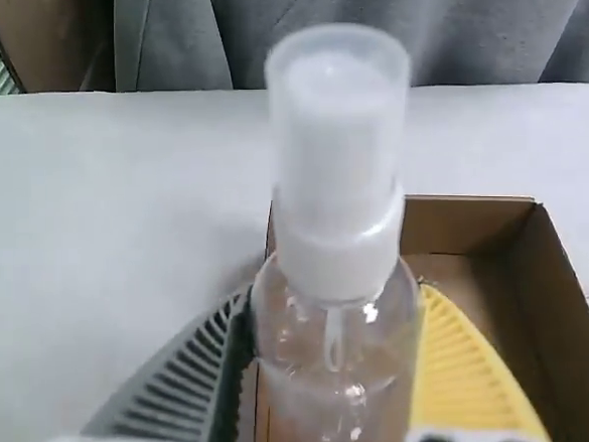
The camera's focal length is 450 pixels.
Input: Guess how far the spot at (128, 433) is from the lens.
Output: The spot at (128, 433) has a depth from the camera of 0.080 metres.
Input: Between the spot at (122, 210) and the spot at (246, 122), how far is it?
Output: The Euclidean distance from the spot at (246, 122) to the spot at (122, 210) measures 0.131 metres.
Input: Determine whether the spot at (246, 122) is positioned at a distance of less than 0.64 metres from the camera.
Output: yes
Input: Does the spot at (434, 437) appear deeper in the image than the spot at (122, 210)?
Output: no
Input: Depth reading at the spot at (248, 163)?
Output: Looking through the camera, the spot at (248, 163) is about 0.362 metres away.
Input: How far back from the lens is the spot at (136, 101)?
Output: The distance from the camera to the spot at (136, 101) is 0.418 metres.
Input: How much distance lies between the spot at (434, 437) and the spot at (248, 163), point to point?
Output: The distance of the spot at (434, 437) from the spot at (248, 163) is about 0.306 metres.
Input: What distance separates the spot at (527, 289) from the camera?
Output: The spot at (527, 289) is at a depth of 0.272 metres.
